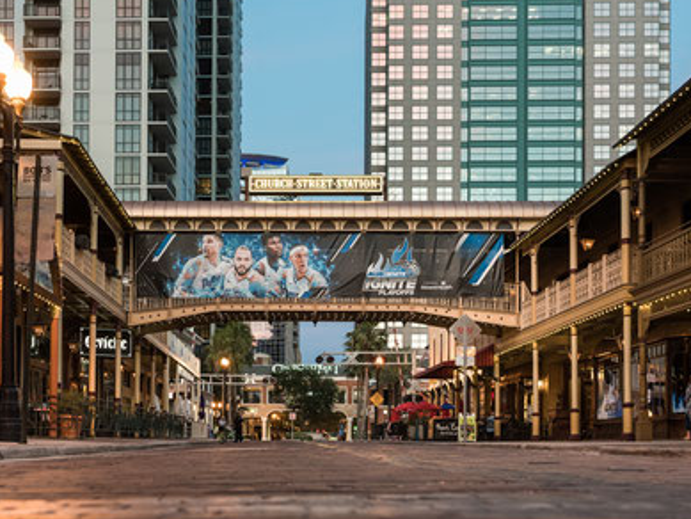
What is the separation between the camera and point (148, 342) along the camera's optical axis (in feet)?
169

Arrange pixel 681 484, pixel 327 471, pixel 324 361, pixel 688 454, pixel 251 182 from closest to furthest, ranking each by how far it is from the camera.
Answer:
pixel 681 484, pixel 327 471, pixel 688 454, pixel 251 182, pixel 324 361

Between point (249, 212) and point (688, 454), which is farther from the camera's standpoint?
point (249, 212)

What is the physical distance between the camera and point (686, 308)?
26.0 metres

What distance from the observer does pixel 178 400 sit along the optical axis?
73.2 meters

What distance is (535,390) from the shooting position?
38937mm

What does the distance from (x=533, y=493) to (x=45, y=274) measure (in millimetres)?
23782

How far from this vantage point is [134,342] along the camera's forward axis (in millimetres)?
45658

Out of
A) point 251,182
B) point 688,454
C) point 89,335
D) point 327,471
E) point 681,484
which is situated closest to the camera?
point 681,484

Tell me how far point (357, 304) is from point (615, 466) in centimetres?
3246

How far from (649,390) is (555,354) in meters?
14.0

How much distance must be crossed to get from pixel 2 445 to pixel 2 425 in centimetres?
174

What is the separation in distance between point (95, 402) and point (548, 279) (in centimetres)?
1813

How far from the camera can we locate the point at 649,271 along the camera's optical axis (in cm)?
2870

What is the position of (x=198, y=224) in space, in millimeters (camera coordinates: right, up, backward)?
(-5112, 1200, -43513)

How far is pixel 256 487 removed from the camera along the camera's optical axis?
7.02 metres

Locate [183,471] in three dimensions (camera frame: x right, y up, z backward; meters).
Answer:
(-1.29, -1.69, -10.05)

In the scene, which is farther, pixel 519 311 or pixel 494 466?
pixel 519 311

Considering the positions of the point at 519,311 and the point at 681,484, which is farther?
the point at 519,311

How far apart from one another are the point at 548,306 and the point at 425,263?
5818 mm

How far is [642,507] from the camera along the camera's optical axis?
525 cm

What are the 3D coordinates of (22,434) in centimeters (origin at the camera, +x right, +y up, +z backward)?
(-502, -272, -1943)

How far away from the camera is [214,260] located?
142ft
